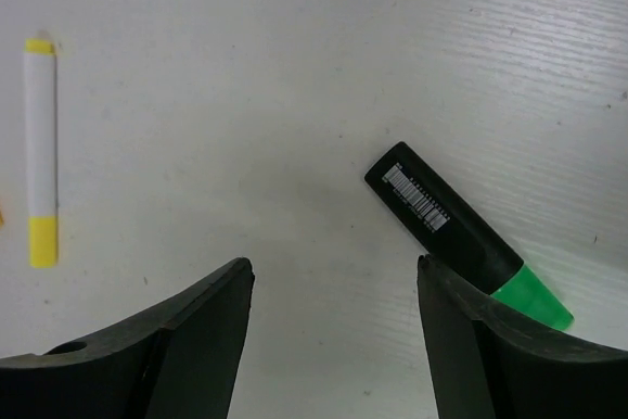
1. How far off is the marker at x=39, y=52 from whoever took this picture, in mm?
217 millimeters
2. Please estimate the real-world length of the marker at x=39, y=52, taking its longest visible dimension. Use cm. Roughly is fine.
12 centimeters
